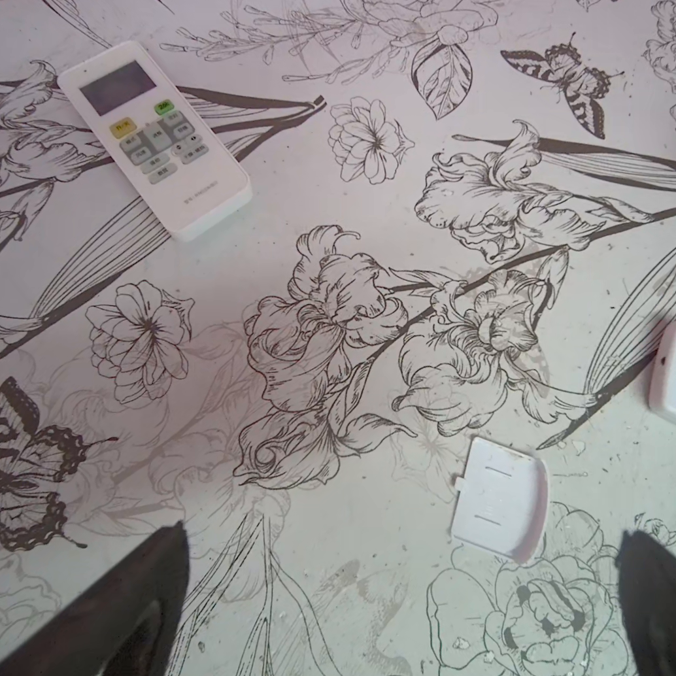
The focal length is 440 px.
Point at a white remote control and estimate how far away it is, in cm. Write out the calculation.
Pixel: (187, 176)
Endpoints: (118, 165), (192, 109)
Size in the image = sqrt((192 - 118)^2 + (165 - 109)^2) = 93 px
Physical size ≈ 5.3 cm
Depth = focal length * physical size / size in the image = 440 * 5.3 / 93 = 25.1 cm
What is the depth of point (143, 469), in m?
0.22
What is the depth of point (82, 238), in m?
0.25
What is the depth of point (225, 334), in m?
0.24
